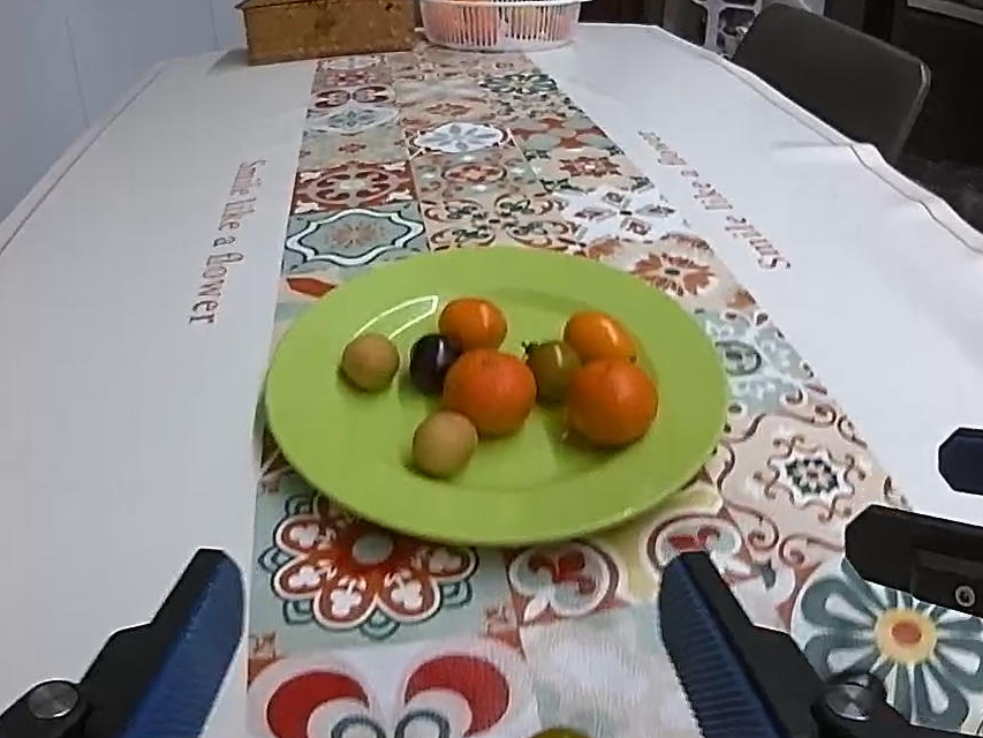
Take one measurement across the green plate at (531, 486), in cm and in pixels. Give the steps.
Real size ≈ 21.2 cm
Edge pixels: (265, 396), (727, 396)
Apparent size = 727 − 265 = 462 px
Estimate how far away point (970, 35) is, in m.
1.630
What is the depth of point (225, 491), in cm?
30.2
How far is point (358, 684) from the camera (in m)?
0.228
